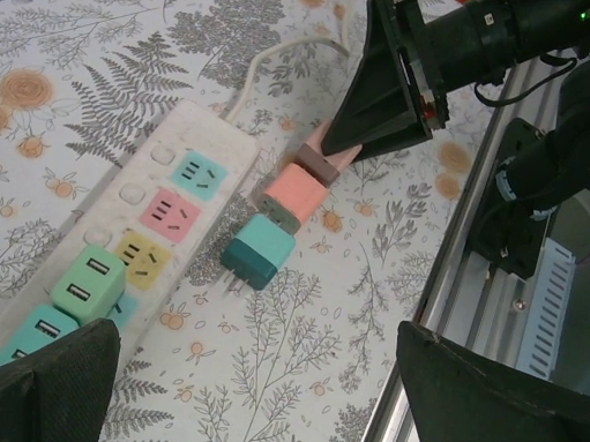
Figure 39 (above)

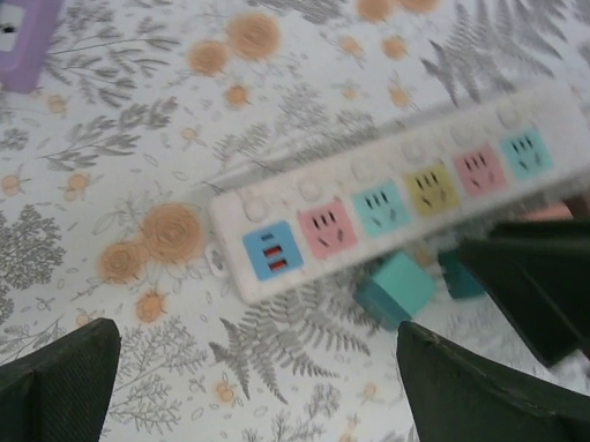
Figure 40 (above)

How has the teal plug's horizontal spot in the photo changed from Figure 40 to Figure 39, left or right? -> left
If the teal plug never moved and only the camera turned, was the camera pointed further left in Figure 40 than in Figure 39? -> yes
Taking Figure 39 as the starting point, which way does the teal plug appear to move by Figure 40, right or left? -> right
